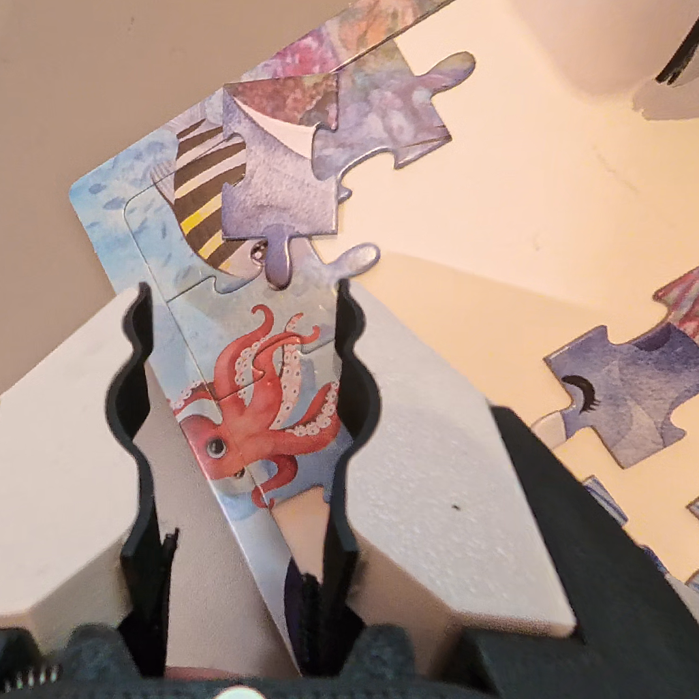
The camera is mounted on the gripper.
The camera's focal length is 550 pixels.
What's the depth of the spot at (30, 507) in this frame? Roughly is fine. ~3 inches
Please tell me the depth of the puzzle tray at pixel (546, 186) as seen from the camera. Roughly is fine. ~6 inches
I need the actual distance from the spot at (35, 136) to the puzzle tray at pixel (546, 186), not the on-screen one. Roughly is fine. ~6 inches
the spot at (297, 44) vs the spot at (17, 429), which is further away the spot at (297, 44)
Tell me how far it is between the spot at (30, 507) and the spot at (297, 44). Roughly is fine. ~6 inches
